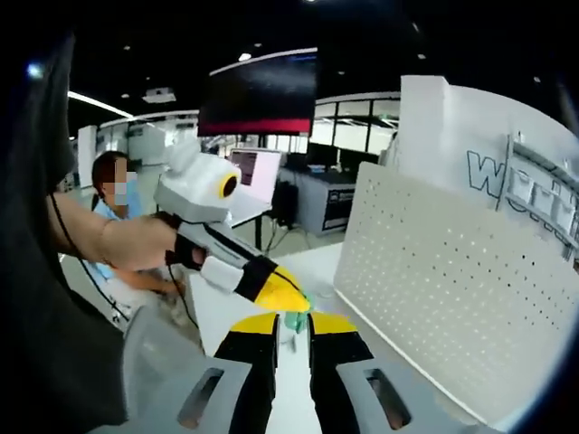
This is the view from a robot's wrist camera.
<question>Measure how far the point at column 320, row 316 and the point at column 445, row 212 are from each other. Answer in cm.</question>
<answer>29.4</answer>
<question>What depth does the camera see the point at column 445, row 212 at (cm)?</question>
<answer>25.0</answer>
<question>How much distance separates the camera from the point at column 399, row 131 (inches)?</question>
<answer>87.1</answer>
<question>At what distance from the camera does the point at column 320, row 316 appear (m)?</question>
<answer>0.101</answer>
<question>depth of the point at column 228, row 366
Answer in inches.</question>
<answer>2.0</answer>
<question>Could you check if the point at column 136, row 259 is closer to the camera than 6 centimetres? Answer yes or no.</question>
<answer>no</answer>
